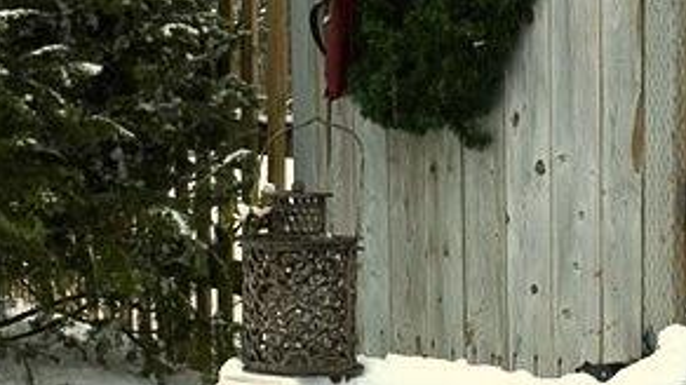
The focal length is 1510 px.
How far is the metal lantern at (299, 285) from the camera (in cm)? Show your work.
Edges: (301, 189), (298, 377)
True size ≈ 39.1 cm
Size in the image = √((301 - 298)² + (377 - 189)²) = 188 px
Depth = focal length × true size / size in the image = 1510 × 39.1 / 188 = 314.0 cm
